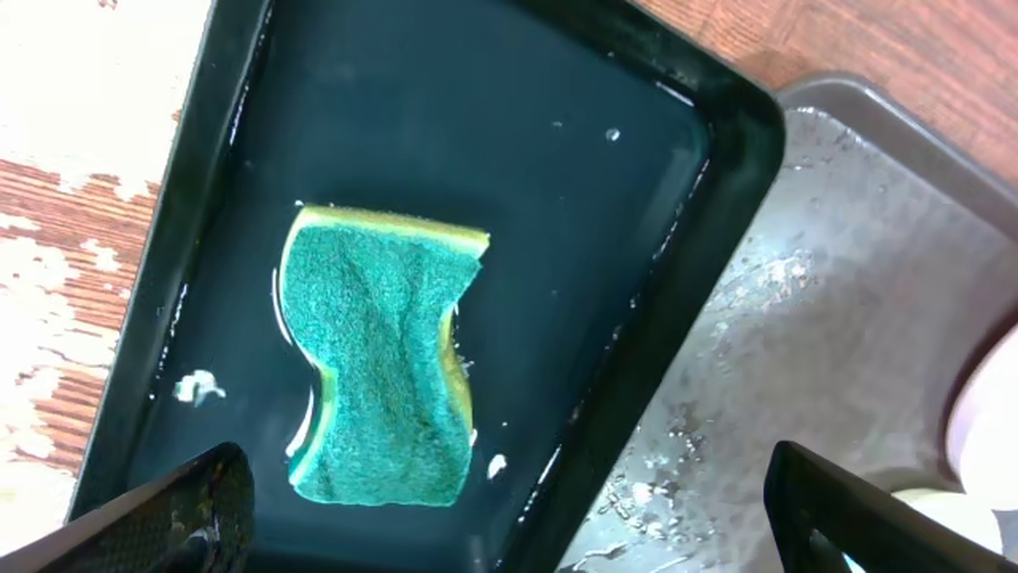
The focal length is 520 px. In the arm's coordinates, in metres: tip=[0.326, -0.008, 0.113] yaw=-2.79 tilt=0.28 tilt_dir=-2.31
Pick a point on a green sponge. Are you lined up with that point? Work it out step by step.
Green sponge: at (379, 268)
Spot straight below the gripper: (440, 299)
Error right in the picture ≈ -0.020 m
Error up in the picture ≈ 0.012 m
Picture right, in the arm's axes = (cos(yaw), sin(yaw)) = (cos(-2.79), sin(-2.79)) = (-0.939, -0.344)
Picture up, in the arm's axes = (-sin(yaw), cos(yaw)) = (0.344, -0.939)
Move = error right · picture right + error up · picture up = -0.020 · (-0.939, -0.344) + 0.012 · (0.344, -0.939) = (0.023, -0.004) m
New position = tip + move = (0.326, -0.008) + (0.023, -0.004) = (0.349, -0.012) m
Distance to move = √(0.023² + (-0.004)²) = 0.023 m
Lined up (within 0.02 m)? 0.023 ≥ 0.02, so no
